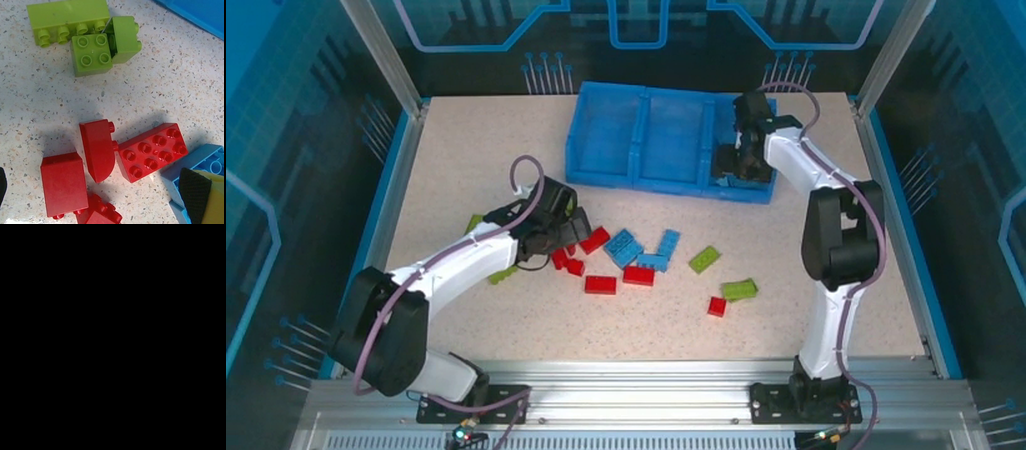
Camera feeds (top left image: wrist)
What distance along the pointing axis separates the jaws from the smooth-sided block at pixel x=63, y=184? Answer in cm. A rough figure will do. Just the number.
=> 3
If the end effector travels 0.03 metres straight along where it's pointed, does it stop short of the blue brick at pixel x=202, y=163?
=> Yes
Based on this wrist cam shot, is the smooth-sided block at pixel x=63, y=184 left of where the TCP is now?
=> Yes
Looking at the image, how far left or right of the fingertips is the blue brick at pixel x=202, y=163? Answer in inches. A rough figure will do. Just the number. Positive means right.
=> +4
